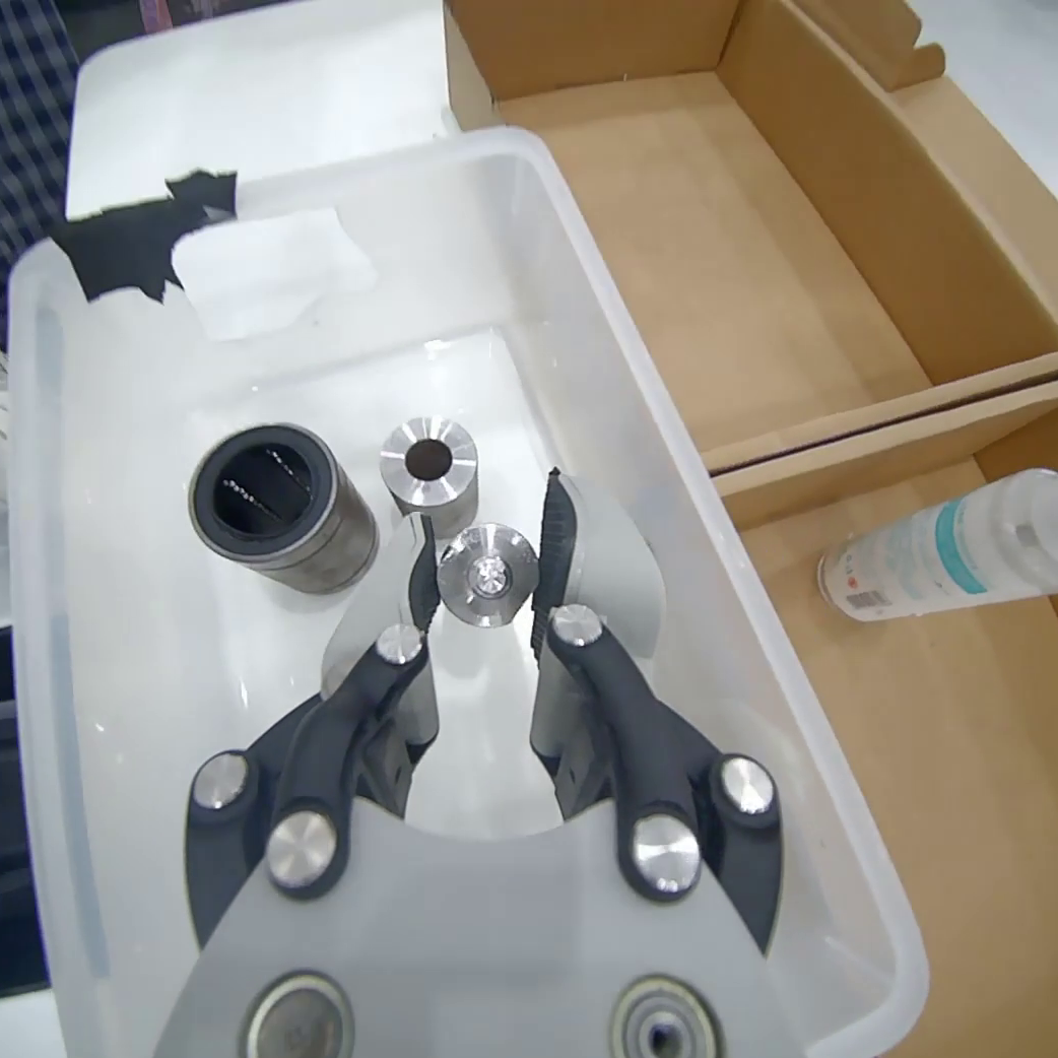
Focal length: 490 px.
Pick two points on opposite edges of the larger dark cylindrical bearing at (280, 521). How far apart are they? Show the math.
Real span ~ 5.0 cm
Edge pixels: (258, 572), (318, 438)
Span in pixels = sqrt((318 - 258)**2 + (572 - 438)**2) = 147 px
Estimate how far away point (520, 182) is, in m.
0.189
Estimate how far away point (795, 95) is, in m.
0.286
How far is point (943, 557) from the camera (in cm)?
16.0
